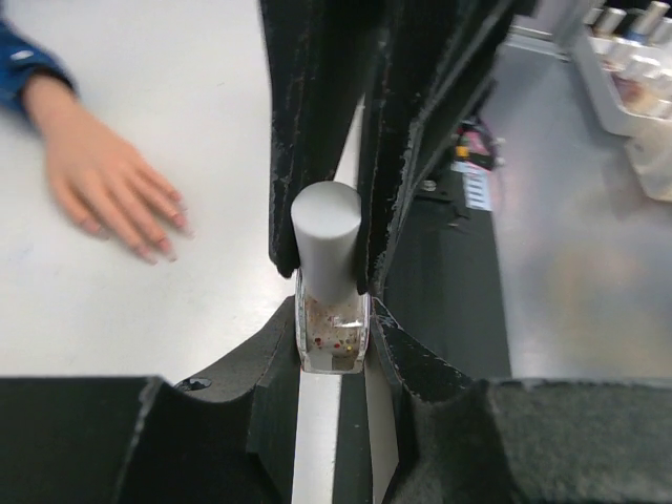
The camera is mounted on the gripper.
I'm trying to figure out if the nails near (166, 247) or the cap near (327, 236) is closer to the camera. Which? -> I'd say the cap.
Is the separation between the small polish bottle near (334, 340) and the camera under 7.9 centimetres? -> Nope
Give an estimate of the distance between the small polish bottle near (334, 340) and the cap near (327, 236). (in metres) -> My estimate is 0.041 metres.
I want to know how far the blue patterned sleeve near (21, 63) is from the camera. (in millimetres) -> The depth is 401 millimetres.
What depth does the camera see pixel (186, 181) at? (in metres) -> That's 0.440 metres.
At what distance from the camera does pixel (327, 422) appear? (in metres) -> I'd estimate 0.355 metres.
